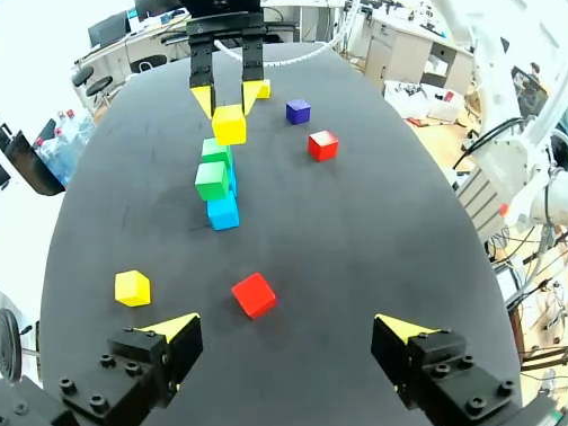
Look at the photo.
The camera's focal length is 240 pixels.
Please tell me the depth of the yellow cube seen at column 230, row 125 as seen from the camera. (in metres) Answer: 0.216 metres.
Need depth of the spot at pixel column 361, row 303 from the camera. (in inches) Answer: 8.7 inches.
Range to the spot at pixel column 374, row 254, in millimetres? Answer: 252 millimetres.
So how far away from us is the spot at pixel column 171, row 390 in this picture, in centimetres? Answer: 5.8 centimetres.
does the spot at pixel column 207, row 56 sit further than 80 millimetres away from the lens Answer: Yes.
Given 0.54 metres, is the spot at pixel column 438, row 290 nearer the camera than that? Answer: Yes.
